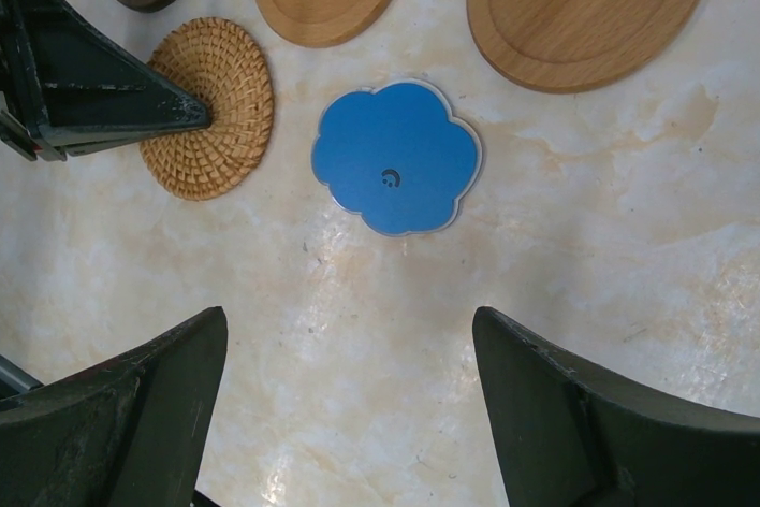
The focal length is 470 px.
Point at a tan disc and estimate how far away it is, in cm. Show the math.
Position in the image: (565, 40)
Opposite edges: (476, 41), (670, 41)
Span in pixels = 670 − 476 = 194 px
Physical span ≈ 7.5 cm
Distance = focal length × physical span ÷ span in pixels = 470 × 7.5 ÷ 194 = 18.2 cm
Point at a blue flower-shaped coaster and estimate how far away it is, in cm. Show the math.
Position in the image: (397, 153)
Opposite edges: (343, 96), (452, 219)
Span in pixels = √((452 − 343)² + (219 − 96)²) = 164 px
Physical span ≈ 8.5 cm
Distance = focal length × physical span ÷ span in pixels = 470 × 8.5 ÷ 164 = 24.4 cm
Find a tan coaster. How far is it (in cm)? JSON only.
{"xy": [208, 56], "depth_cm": 27.1}
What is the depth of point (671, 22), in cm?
17.4
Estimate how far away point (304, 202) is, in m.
0.26
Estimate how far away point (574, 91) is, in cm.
19.4
